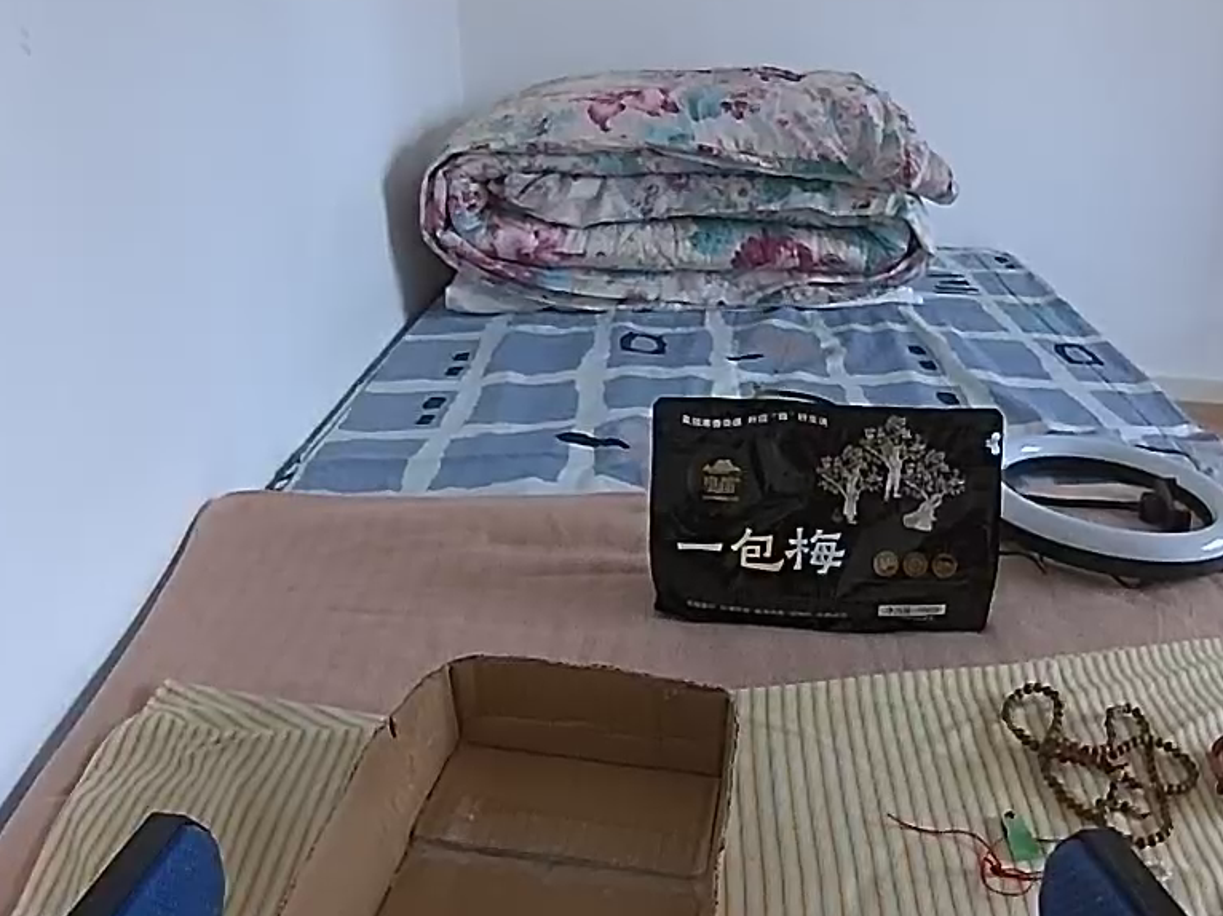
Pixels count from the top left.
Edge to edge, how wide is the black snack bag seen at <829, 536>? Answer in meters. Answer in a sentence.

From the image, the width of the black snack bag seen at <829, 536> is estimated at 0.15 meters.

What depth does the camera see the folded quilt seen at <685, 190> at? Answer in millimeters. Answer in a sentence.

Looking through the camera, the folded quilt seen at <685, 190> is about 1286 millimeters away.

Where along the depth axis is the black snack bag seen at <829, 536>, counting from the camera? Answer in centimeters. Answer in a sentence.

The distance from the camera to the black snack bag seen at <829, 536> is 64 centimeters.

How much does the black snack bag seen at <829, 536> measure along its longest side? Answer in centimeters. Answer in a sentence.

The length of the black snack bag seen at <829, 536> is about 23 centimeters.

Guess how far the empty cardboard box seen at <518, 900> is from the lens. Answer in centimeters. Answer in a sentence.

Measured from the camera, the empty cardboard box seen at <518, 900> is 45 centimeters away.

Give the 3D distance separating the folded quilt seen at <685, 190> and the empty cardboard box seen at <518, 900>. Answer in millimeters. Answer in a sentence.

The folded quilt seen at <685, 190> and the empty cardboard box seen at <518, 900> sit about 1070 millimeters from each other.

